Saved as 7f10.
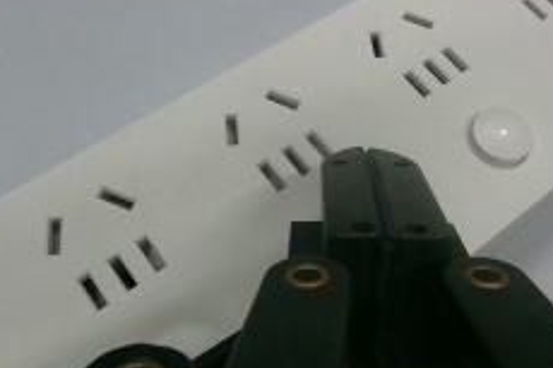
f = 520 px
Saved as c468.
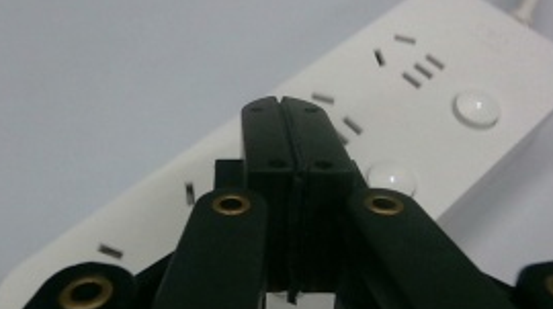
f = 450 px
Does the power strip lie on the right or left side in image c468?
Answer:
right
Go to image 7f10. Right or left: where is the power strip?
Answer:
left
